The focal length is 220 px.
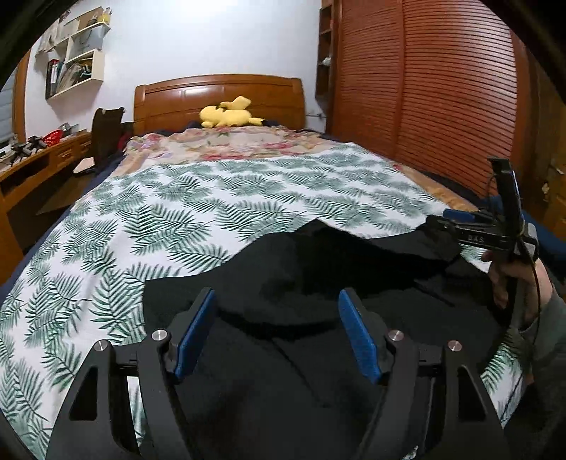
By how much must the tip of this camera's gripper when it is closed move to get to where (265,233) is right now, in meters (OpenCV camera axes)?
(-0.022, -0.046, 0.264)

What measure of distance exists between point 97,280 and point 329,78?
1.82 metres

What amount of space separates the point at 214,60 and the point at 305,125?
40.35 inches

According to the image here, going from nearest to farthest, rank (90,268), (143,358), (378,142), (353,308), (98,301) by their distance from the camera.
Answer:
(143,358)
(353,308)
(98,301)
(90,268)
(378,142)

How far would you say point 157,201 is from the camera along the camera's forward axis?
47.6 centimetres

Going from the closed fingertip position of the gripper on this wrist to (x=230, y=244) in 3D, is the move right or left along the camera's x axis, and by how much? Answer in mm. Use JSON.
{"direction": "left", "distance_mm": 77}

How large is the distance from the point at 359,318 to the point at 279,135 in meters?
1.46

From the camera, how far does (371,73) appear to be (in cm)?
96.2

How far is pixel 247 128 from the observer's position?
1342 millimetres

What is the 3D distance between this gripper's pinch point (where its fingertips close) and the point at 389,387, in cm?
8.9

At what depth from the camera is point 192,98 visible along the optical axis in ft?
4.41

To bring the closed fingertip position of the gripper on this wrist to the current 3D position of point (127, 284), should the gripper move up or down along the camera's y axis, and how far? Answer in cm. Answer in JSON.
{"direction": "down", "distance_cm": 3.2}

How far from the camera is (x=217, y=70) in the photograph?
1.35 meters

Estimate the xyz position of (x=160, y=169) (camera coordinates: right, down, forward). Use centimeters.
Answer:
(-43.6, -26.1, 70.9)

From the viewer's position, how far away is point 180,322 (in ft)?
0.27

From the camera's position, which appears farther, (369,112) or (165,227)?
(369,112)

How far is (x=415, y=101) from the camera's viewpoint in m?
0.75

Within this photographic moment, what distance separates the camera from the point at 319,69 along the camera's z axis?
5.031 feet

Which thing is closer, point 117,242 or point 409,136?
point 117,242

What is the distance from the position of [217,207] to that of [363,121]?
1192mm

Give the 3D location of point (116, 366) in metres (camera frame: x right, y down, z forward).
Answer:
(-0.064, 0.051, 0.059)

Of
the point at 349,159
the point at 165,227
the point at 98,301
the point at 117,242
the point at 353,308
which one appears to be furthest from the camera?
the point at 349,159

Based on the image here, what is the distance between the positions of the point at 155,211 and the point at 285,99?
5.443 feet

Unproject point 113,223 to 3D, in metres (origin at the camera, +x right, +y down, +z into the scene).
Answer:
(-0.372, -0.036, 0.396)

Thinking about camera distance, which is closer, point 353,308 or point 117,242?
point 353,308

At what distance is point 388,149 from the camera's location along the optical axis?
103.5 centimetres

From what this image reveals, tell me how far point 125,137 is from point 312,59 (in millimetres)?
1718
